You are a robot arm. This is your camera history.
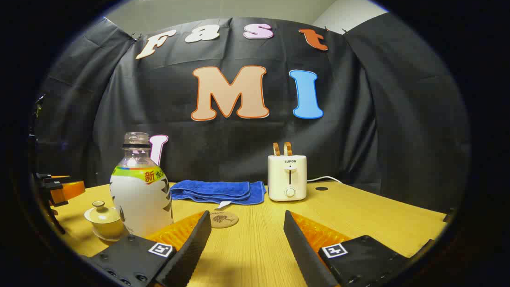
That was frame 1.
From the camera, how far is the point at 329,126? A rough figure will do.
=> Roughly 66 centimeters.
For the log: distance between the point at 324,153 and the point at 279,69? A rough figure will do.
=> Roughly 54 centimeters.
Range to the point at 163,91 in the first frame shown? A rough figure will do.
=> Roughly 66 centimeters.
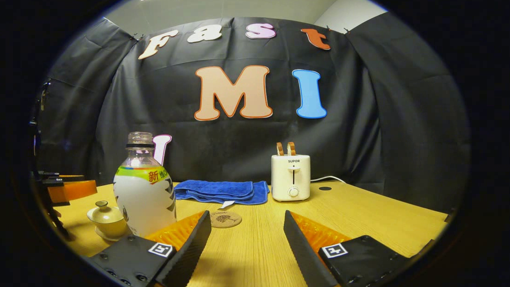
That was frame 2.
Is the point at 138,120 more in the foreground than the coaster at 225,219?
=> Nope.
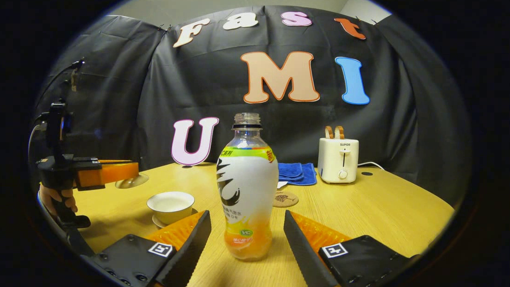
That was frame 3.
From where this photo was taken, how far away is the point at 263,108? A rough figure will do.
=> Roughly 70 centimeters.
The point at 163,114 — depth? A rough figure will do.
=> Roughly 74 centimeters.
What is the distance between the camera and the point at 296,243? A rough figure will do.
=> Roughly 9 centimeters.
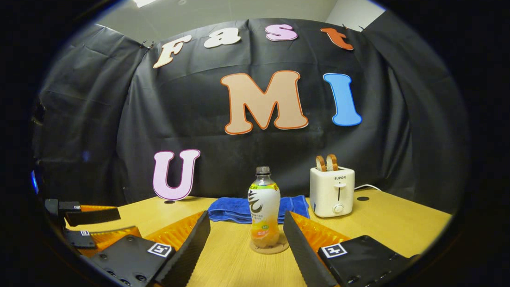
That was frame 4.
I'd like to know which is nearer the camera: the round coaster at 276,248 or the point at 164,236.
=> The point at 164,236.
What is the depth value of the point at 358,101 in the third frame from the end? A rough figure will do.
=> Roughly 64 centimeters.
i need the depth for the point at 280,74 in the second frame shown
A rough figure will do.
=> Roughly 67 centimeters.
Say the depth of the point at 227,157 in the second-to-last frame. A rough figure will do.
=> Roughly 14 centimeters.
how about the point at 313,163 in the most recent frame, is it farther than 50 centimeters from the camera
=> Yep.
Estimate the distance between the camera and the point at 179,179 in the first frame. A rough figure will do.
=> Roughly 68 centimeters.
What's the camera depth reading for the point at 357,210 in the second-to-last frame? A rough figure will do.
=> Roughly 25 centimeters.
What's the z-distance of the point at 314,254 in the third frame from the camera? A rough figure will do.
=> Roughly 6 centimeters.
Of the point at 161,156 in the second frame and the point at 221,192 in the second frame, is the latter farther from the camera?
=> Nope.
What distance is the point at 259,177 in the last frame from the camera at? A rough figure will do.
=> Roughly 28 centimeters.
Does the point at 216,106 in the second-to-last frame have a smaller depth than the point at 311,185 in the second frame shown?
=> Nope.
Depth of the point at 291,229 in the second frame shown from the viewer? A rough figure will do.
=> Roughly 11 centimeters.
